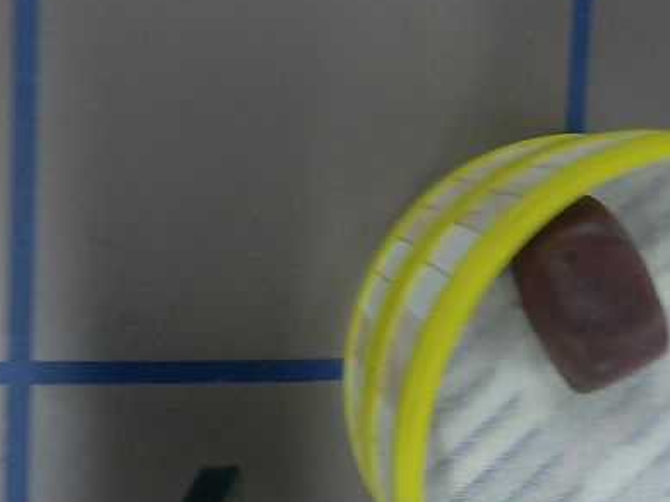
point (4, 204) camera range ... 34.0 cm.
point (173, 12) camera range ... 33.7 cm.
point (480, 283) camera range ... 24.2 cm.
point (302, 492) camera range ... 37.1 cm.
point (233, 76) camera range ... 34.4 cm.
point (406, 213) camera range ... 35.7 cm.
